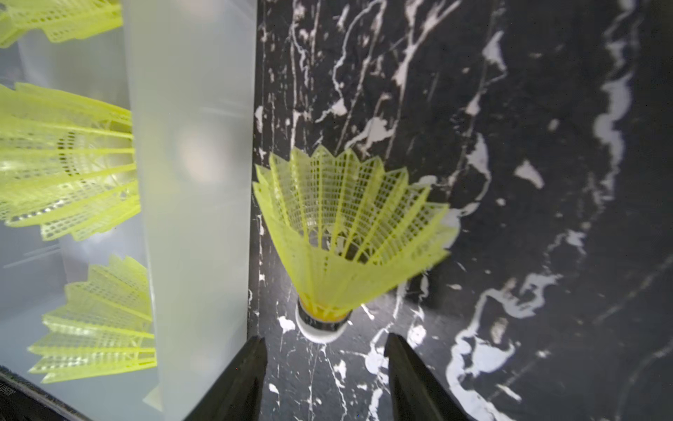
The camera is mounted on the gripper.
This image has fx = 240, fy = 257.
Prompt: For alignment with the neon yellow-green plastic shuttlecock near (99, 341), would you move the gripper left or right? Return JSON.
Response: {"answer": "left"}

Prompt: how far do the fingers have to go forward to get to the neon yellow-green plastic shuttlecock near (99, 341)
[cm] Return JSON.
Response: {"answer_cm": 1.1}

